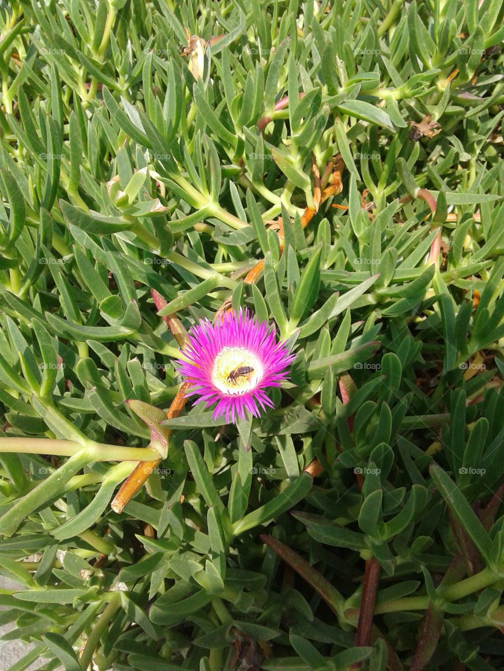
> Which one's further back, the green stem @ (199, 269) or the pink-tinged stem @ (367, 604)?
a) the green stem b) the pink-tinged stem
a
> wondering how long the green leaf @ (276, 505) is
a) 0.016 m b) 0.048 m c) 0.028 m d) 0.009 m
b
> Need depth of the green leaf @ (276, 505) from the camera.
a) 0.214 m b) 0.356 m
b
> Is the magenta flower @ (233, 364) small enough across to fit a 0.087 m opening?
a) No b) Yes
b
> How wide do my fingers need to spread to hold the green stem @ (199, 269)?
0.007 m
> How much is the width of the green leaf @ (276, 505)?
0.008 m
> please estimate depth for the magenta flower @ (233, 364)
a) 0.399 m b) 0.790 m c) 1.563 m
a
